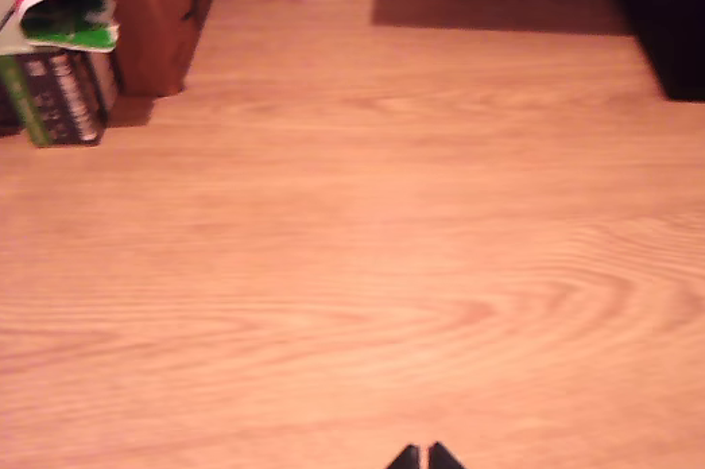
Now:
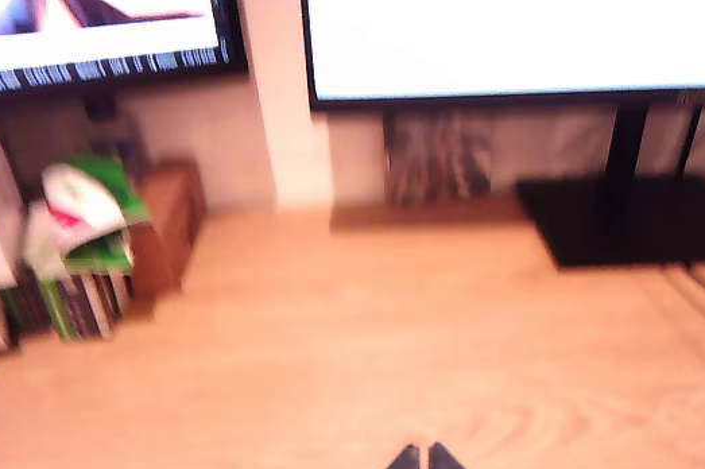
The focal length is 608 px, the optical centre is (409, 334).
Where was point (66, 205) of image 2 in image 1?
out of view
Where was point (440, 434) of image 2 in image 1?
[512, 307]
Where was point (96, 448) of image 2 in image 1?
[77, 285]
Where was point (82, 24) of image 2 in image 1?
out of view
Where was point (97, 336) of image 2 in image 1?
[77, 138]
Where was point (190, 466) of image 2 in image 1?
[196, 321]
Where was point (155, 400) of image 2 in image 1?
[151, 229]
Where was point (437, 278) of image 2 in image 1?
[509, 94]
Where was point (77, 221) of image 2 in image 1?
out of view
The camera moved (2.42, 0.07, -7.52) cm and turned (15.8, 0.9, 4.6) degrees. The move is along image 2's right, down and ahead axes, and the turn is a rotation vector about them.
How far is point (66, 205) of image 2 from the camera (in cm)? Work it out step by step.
In image 1: out of view, so can't triangulate
Estimated depth: about 39.2 cm
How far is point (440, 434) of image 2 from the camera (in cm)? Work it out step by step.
In image 1: (512, 307)
Lens distortion: small
With the camera's turn undone = (512, 307) rotated by (-15.8, -0.9, -4.6) degrees = (509, 469)
Shift in x = 509 - 440 = 69 px
Pixels from centre = 509 - 409 = 100 px
Depth = (focal length * move right - pixels from centre * move ahead) / shift = (608 * 2.42 - 100 * (-7.52)) / 69 = (1471.36 - (-752)) / 69 = 2223.36 / 69 = 32.2 cm
